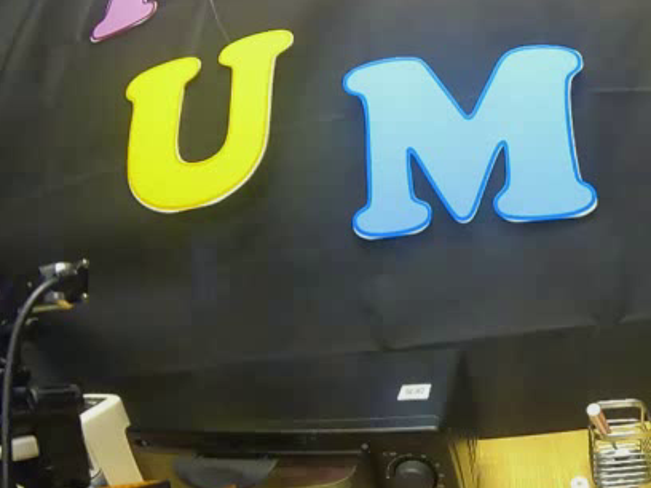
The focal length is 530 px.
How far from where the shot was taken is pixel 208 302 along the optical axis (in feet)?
2.78

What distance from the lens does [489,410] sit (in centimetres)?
67.7

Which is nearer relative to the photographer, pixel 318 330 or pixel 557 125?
pixel 557 125

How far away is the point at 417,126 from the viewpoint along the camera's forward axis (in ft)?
2.36

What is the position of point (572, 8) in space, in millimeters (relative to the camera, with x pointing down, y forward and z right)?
(-426, 649, 321)

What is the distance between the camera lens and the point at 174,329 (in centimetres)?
86.8

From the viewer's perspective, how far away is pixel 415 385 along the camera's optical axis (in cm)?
47.6

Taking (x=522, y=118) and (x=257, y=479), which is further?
(x=522, y=118)

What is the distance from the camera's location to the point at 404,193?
0.72m

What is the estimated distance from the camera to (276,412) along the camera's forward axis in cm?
46.4

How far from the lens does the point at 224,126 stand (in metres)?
0.85

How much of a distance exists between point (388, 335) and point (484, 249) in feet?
0.65

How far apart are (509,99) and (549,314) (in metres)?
0.36

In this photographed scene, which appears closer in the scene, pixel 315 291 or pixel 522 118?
pixel 522 118

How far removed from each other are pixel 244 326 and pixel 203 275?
12.0cm

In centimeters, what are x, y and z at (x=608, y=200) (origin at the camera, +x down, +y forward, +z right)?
(-7.9, 62.2, 37.9)

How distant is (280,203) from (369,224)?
0.15 m

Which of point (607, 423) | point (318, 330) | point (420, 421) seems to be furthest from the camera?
point (318, 330)

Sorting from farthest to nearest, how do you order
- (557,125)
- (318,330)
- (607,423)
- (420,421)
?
(318,330), (557,125), (607,423), (420,421)

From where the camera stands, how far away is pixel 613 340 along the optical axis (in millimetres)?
615

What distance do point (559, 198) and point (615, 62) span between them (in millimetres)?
254

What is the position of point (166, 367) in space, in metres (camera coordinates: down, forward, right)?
(0.224, 0.872, -0.300)

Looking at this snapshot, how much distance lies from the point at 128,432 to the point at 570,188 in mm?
642
